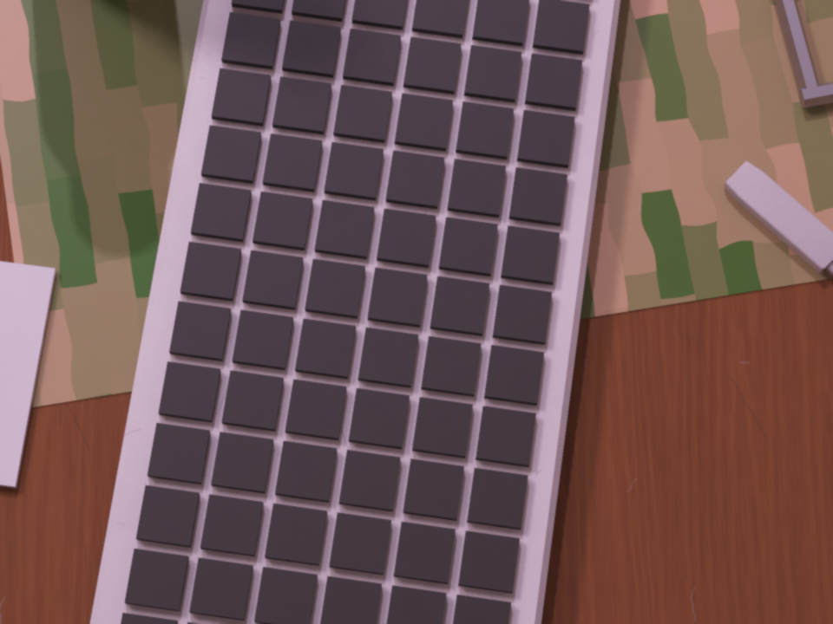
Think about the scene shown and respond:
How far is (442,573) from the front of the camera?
2.185ft

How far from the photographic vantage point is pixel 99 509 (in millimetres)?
688

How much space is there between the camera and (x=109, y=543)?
0.670 metres

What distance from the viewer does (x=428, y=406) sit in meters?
0.680

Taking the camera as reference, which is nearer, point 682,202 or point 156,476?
point 156,476

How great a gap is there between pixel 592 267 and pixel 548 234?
0.023 meters

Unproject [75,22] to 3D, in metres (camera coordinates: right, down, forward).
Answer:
(-0.109, -0.092, 0.731)

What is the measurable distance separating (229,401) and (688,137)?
169 millimetres

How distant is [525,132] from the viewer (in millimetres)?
704

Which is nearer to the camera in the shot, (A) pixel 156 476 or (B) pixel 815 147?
(A) pixel 156 476

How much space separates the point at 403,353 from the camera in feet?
2.245

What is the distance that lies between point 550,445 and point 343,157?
109mm

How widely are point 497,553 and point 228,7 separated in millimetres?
192

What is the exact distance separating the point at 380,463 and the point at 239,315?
63 millimetres

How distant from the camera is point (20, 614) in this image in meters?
0.679

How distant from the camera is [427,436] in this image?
0.677 metres

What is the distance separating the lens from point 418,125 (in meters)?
0.704

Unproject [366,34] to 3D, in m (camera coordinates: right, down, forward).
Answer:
(-0.016, -0.087, 0.712)

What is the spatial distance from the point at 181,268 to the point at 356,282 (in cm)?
5.3

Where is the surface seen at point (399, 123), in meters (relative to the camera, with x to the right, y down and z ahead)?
(-0.005, -0.058, 0.704)
